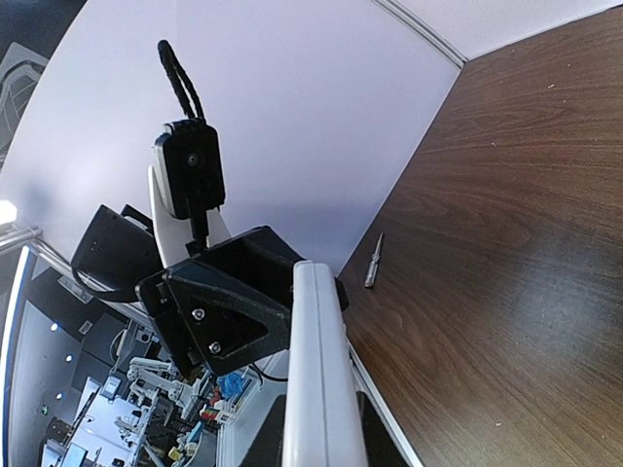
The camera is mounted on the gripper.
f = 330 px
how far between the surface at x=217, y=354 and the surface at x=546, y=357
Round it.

11 inches

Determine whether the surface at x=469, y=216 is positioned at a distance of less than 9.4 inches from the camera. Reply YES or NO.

NO

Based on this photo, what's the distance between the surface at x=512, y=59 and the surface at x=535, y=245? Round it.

18 inches

